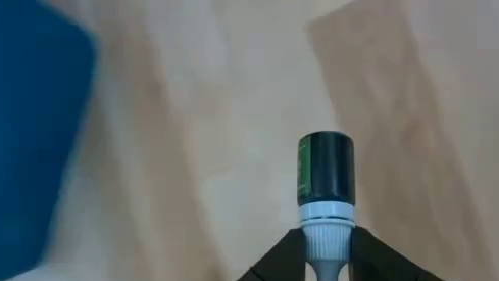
sideways move to the dark food coloring bottle at pixel (326, 189): Left by 2 mm.
the dark food coloring bottle at pixel (326, 189) up/down offset (gripper frame): Up by 20 mm.
depth reading for the dark food coloring bottle at pixel (326, 189): 101 mm.
